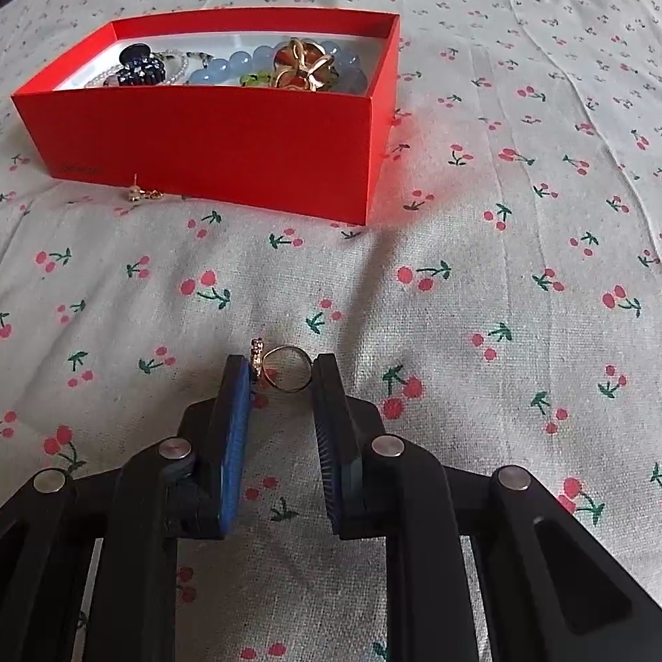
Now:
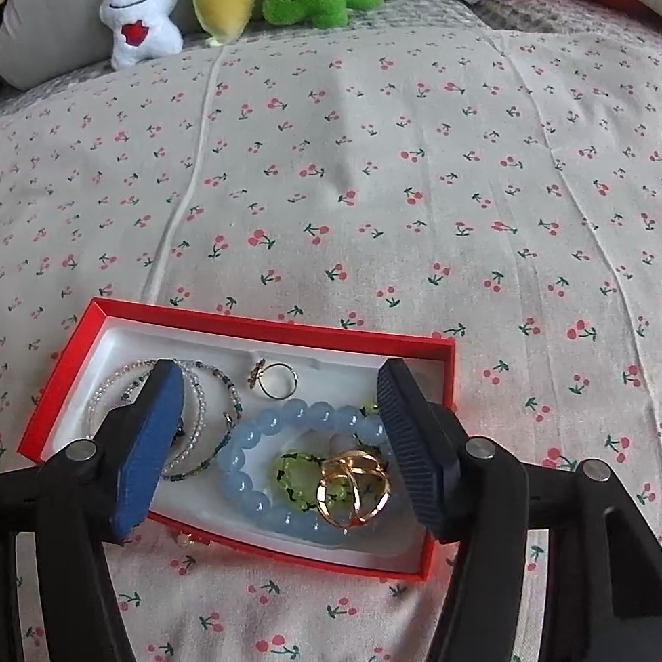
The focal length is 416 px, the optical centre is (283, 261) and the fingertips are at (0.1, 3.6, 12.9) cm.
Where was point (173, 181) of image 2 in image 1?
[186, 9]
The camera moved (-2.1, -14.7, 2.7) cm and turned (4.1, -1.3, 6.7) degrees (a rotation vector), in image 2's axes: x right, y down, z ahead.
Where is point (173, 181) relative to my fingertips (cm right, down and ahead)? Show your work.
In image 1: (186, 9)
Lens distortion: too large to triangulate
Depth ~ 35.0 cm
Right of the camera ~ -9.6 cm
Down from the camera ~ -6.9 cm
From the fingertips = (right, down, depth) - fingertips = (-9.6, -6.9, 35.0) - (0.1, 3.6, 12.9) = (-9.7, -10.5, 22.1) cm
Between the fingers? no
